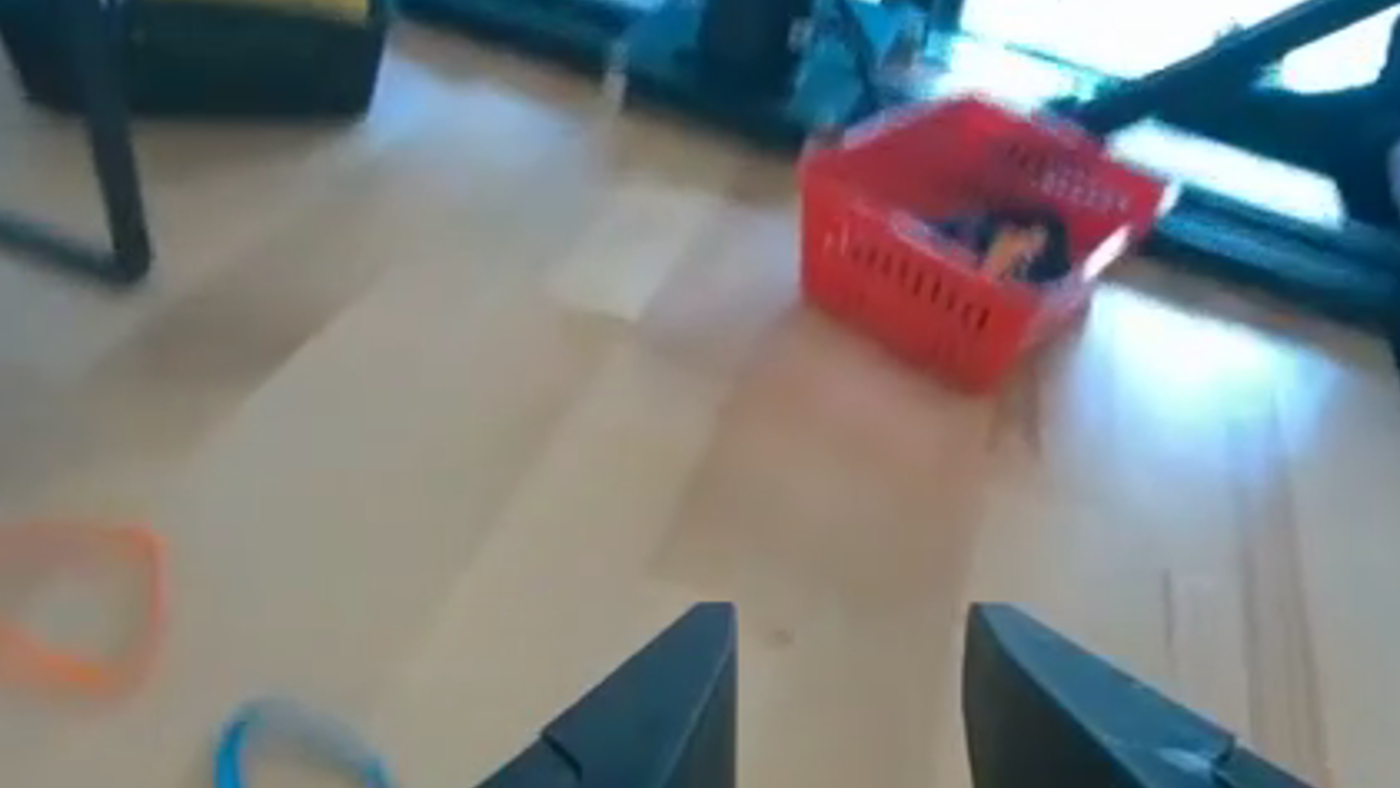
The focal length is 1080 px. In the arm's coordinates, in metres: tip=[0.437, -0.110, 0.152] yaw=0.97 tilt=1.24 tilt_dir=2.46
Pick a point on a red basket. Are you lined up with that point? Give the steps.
Red basket: pixel (949, 157)
Where the gripper would land if lowered straight down: below the image
Offset right in the image: about 0.107 m
Offset up in the image: about 0.406 m
Image right, in the arm's axes = (cos(yaw), sin(yaw)) = (cos(0.97), sin(0.97)) = (0.565, 0.825)
Image up, in the arm's axes = (-sin(yaw), cos(yaw)) = (-0.825, 0.565)
Move = offset right * image right + offset up * image up = 0.107 * (0.565, 0.825) + 0.406 * (-0.825, 0.565) = (-0.274, 0.318) m
Target = tip + move = (0.437, -0.110) + (-0.274, 0.318) = (0.163, 0.208) m
Length of the move = sqrt((-0.274)^2 + 0.318^2) = 0.420 m
Lined up (within 0.02 m)? 0.420 >= 0.02, so no
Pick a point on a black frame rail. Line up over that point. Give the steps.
Black frame rail: pixel (114, 261)
Where the gripper would land if lowered straight down: below the image
Offset right in the image: about -0.204 m
Offset up in the image: about 0.258 m
Image right, in the arm's axes = (cos(yaw), sin(yaw)) = (cos(0.97), sin(0.97)) = (0.565, 0.825)
Image up, in the arm's axes = (-sin(yaw), cos(yaw)) = (-0.825, 0.565)
Move = offset right * image right + offset up * image up = -0.204 * (0.565, 0.825) + 0.258 * (-0.825, 0.565) = (-0.328, -0.023) m
Target = tip + move = (0.437, -0.110) + (-0.328, -0.023) = (0.109, -0.133) m
Length of the move = sqrt((-0.328)^2 + (-0.023)^2) = 0.329 m
Lined up before the move (within 0.02 m)? 0.329 >= 0.02, so no
